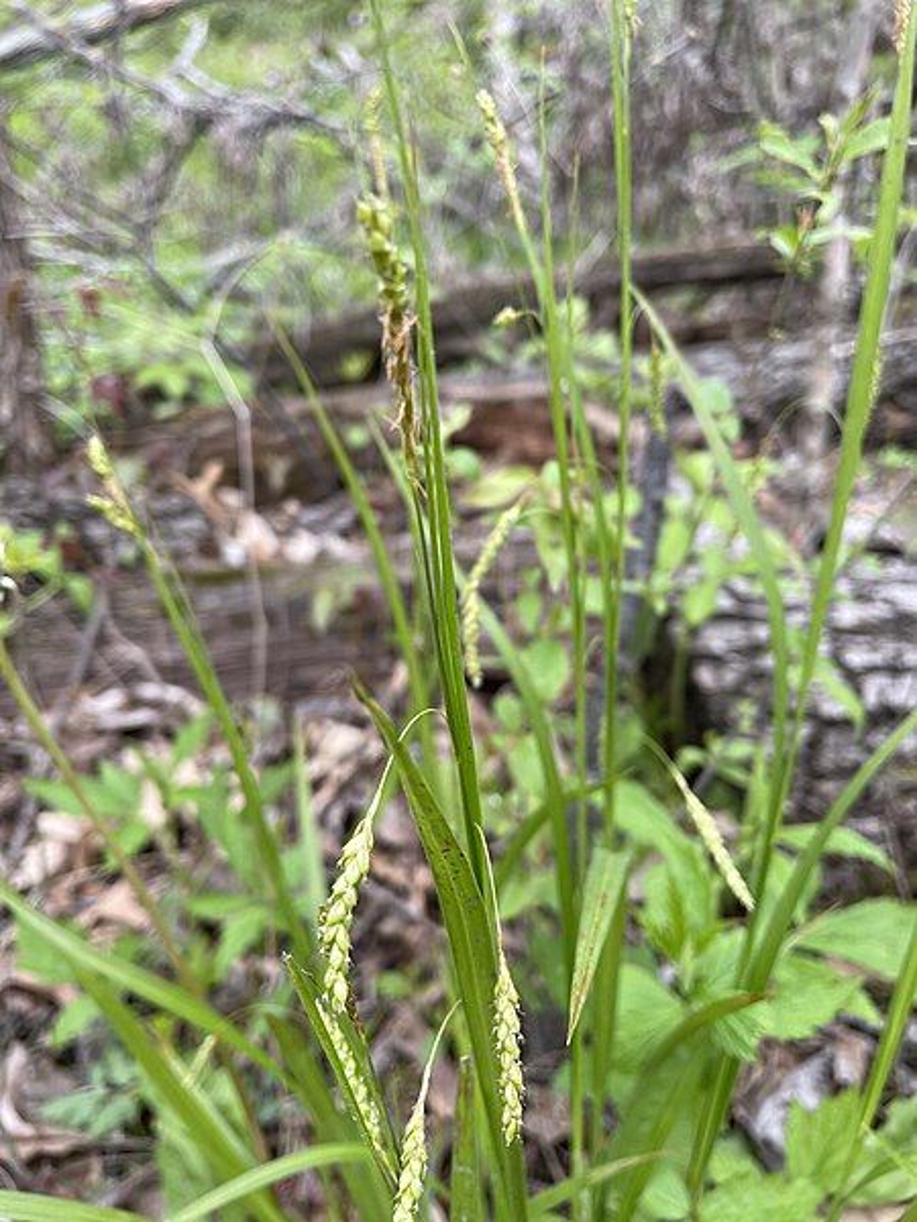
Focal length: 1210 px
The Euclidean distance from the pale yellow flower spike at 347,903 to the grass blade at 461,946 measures 48 millimetres.
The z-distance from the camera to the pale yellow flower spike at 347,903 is 182 millimetres.
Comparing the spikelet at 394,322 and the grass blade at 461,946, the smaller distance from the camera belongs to the spikelet.
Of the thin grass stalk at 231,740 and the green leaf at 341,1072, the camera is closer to the green leaf.
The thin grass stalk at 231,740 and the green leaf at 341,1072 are 97 millimetres apart.
